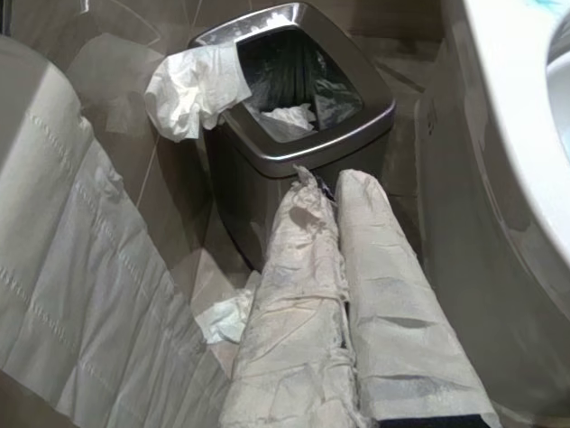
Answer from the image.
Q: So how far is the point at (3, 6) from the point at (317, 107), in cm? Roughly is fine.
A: 56 cm
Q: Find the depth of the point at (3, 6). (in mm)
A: 208 mm
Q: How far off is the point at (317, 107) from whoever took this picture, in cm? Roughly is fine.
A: 75 cm
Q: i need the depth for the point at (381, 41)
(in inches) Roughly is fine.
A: 43 in
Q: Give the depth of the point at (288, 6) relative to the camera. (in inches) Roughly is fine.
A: 28 in
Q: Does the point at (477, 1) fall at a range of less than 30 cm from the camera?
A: no
